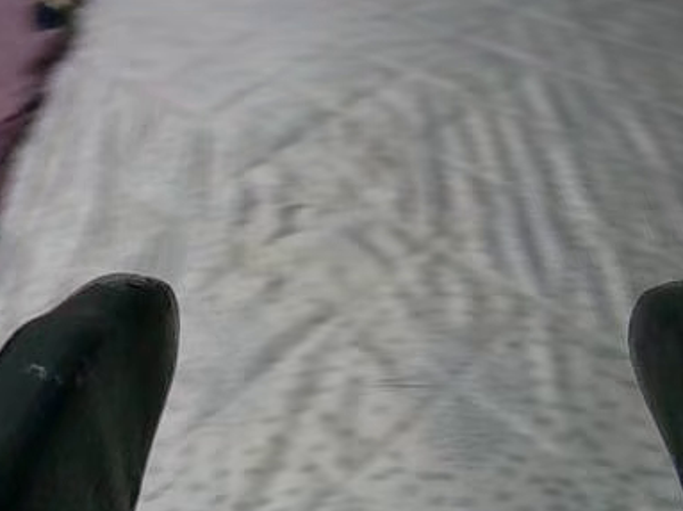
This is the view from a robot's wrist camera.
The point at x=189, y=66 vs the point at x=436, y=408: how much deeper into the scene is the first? ~344mm
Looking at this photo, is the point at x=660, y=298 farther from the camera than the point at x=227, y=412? no
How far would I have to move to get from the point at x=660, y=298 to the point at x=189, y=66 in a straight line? ~760mm
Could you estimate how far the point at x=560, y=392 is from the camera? ~452mm
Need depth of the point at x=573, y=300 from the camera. ~507mm
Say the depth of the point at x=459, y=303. ~514mm
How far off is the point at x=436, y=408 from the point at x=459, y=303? ~91mm
